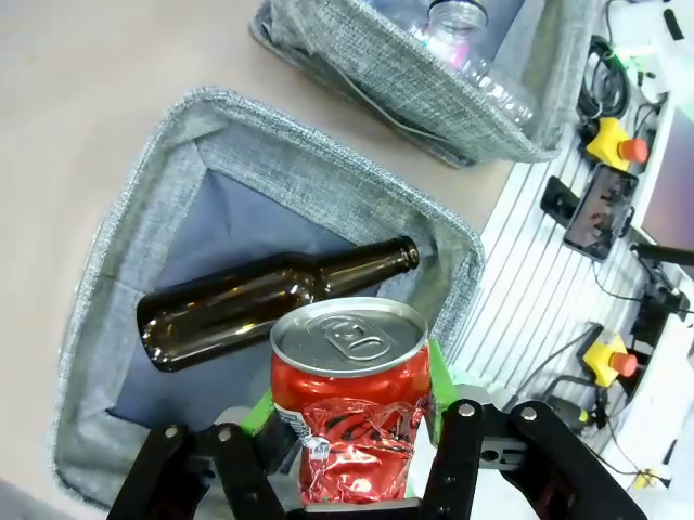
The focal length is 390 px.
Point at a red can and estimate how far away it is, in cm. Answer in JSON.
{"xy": [350, 384], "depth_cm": 11.2}
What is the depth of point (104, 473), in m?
0.219
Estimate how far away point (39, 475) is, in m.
0.247
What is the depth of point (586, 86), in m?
0.509
